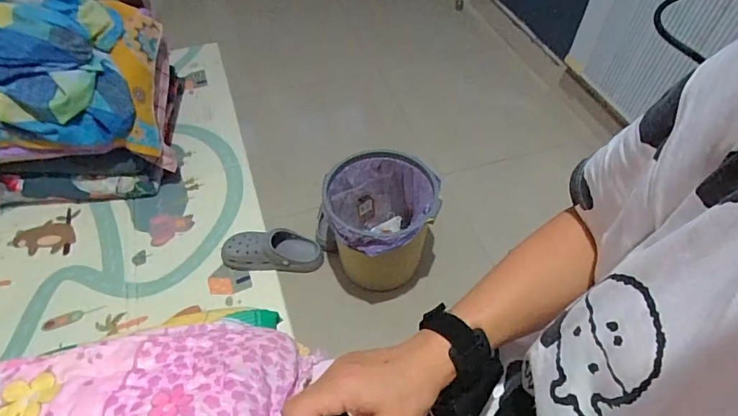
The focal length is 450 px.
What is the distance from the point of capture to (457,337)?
346 mm

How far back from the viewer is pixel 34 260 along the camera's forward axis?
3.893 ft

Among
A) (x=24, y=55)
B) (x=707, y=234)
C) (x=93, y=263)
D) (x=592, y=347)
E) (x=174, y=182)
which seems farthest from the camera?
(x=174, y=182)

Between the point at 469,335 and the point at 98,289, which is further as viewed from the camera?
the point at 98,289

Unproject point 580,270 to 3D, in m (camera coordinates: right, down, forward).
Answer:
(0.179, 0.053, 0.372)

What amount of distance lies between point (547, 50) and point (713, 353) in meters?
1.816

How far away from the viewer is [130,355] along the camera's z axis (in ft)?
1.577

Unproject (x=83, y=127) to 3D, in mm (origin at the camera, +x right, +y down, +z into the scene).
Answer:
(-706, -197, 1128)

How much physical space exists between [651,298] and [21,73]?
4.341 feet

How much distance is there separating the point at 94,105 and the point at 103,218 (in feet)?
1.069

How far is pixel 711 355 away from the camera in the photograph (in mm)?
217

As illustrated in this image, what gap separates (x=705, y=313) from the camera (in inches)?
8.82

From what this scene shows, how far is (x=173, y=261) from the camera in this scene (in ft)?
3.957

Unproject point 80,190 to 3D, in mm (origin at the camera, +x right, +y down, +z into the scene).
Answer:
(-819, -49, 1293)

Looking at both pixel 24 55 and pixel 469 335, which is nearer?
pixel 469 335

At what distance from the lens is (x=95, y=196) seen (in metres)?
1.299

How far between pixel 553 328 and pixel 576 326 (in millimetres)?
30

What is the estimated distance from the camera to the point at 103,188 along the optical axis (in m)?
1.294

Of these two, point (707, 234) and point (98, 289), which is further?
point (98, 289)

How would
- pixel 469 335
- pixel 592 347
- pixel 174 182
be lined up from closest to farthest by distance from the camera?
pixel 592 347 < pixel 469 335 < pixel 174 182

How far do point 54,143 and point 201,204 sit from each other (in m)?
0.377

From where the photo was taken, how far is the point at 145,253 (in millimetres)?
1217

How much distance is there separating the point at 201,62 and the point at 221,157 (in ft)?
1.730
